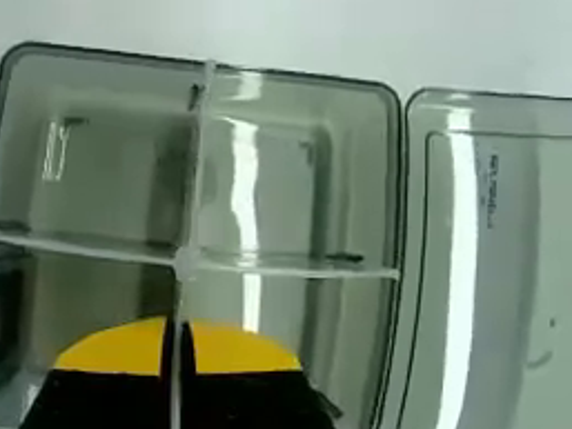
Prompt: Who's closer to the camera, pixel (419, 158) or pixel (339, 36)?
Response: Pixel (419, 158).

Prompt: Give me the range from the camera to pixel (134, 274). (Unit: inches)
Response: Around 6.2 in.

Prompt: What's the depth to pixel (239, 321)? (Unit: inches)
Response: Around 6.6 in.

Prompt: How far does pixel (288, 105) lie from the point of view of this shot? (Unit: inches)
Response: Around 5.8 in.

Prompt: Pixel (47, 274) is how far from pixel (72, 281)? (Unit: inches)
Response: Around 0.4 in.

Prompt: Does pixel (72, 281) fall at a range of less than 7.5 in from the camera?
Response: Yes.

